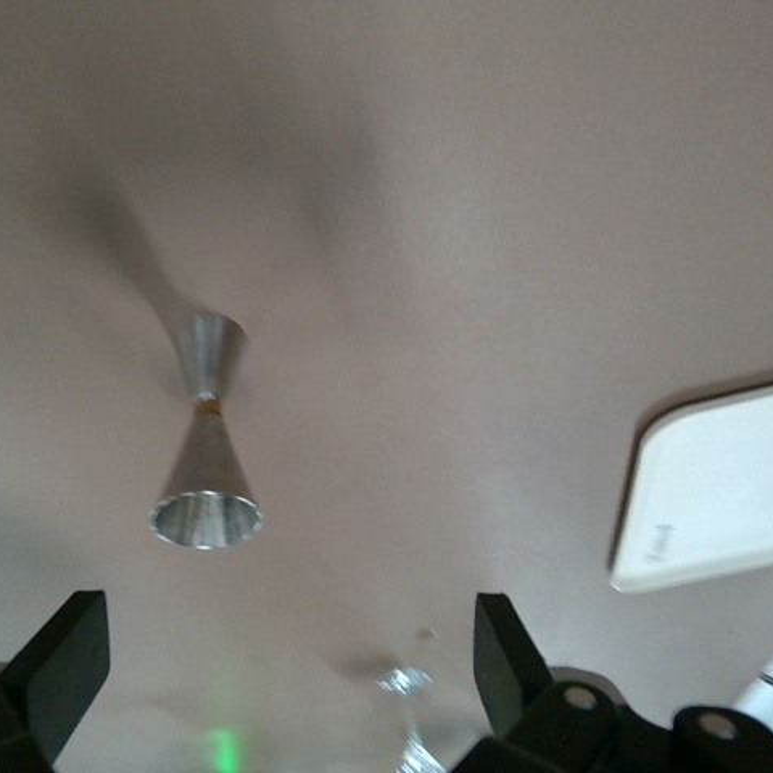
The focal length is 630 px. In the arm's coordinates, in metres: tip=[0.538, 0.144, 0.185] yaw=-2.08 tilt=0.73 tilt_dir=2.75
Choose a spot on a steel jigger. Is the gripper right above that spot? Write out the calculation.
Steel jigger: at (203, 458)
Spot straight below the gripper: (258, 227)
Gap right in the picture ≈ -0.035 m
Gap up in the picture ≈ -0.058 m
Picture right, in the arm's axes = (cos(yaw), sin(yaw)) = (cos(-2.08), sin(-2.08)) = (-0.487, -0.873)
Picture up, in the arm's axes = (-sin(yaw), cos(yaw)) = (0.873, -0.487)
Move = gap right × picture right + gap up × picture up = -0.035 × (-0.487, -0.873) + (-0.058) × (0.873, -0.487) = (-0.034, 0.059) m
Goal = tip + move = (0.538, 0.144) + (-0.034, 0.059) = (0.504, 0.203) m
Length of the move = √((-0.034)² + 0.059²) = 0.068 m
Lined up (within 0.02 m)? 0.068 ≥ 0.02, so no
